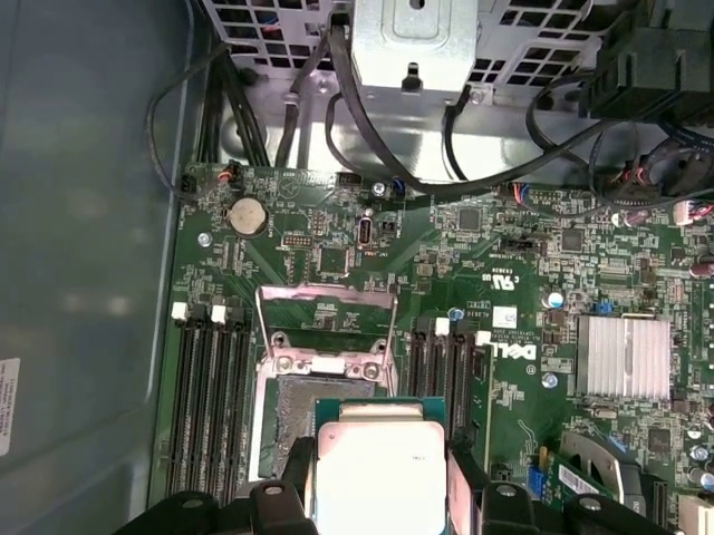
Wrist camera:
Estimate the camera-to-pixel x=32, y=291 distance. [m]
0.141 m
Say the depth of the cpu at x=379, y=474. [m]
0.146 m
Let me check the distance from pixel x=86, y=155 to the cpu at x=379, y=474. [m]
0.156 m
